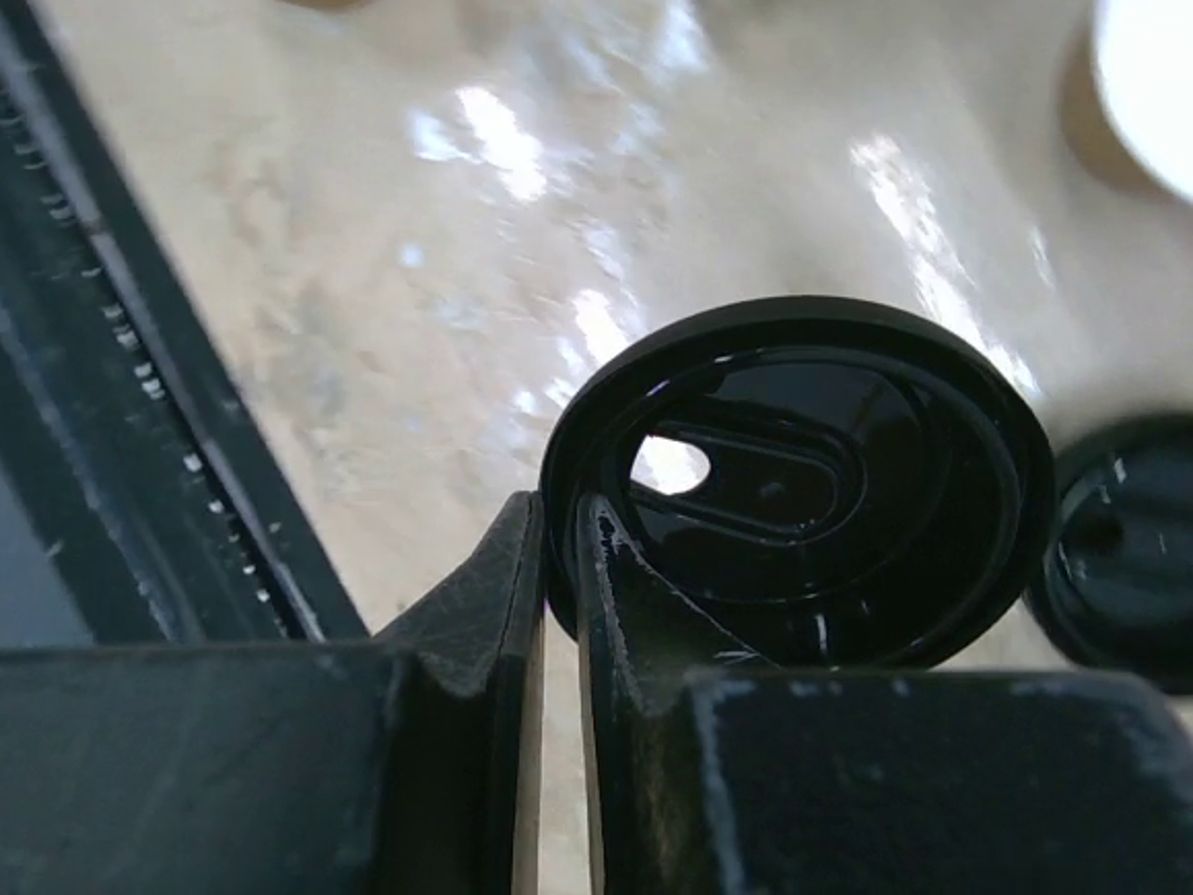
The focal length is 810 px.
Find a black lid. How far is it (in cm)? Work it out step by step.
Location: (868, 522)
Endpoints: (542, 481), (1051, 481)
Apparent size = 1051 - 542 = 509 px
Real size ≈ 9.0 cm
Depth = focal length * real size / apparent size = 810 * 9.0 / 509 = 14.3 cm
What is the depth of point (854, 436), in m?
0.150
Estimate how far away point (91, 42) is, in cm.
36.4
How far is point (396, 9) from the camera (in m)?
0.317
